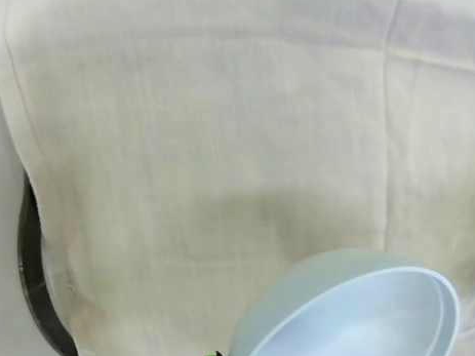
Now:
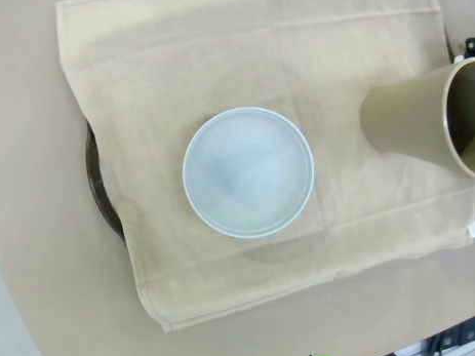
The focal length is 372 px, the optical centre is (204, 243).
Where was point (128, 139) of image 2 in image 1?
[101, 210]
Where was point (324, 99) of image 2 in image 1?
[428, 188]
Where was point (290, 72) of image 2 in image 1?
[397, 137]
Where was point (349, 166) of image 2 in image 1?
hidden
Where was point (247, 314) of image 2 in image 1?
out of view
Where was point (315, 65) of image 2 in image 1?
[431, 132]
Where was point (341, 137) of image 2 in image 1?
[429, 247]
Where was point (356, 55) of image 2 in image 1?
out of view
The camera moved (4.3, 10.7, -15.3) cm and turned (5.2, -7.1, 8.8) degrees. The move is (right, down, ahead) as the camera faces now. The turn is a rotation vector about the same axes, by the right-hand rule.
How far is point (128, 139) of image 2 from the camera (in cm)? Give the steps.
Match in image 1: (101, 210)
Lens distortion: too large to triangulate
Depth ~ 34.2 cm
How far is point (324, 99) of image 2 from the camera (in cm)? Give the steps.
Match in image 1: (428, 188)
Lens distortion: too large to triangulate
Depth ~ 34.9 cm
